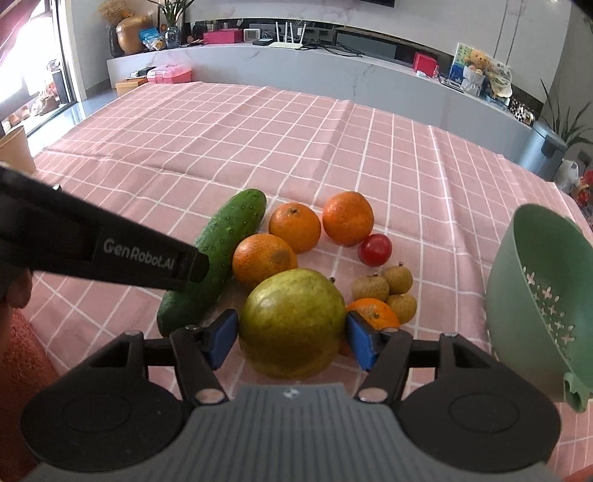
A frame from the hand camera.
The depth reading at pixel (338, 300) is 13.1 centimeters.
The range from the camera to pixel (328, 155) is 34.6 centimeters.
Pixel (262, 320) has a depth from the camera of 12.0 centimeters.
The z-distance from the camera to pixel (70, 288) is 19.7 centimeters.
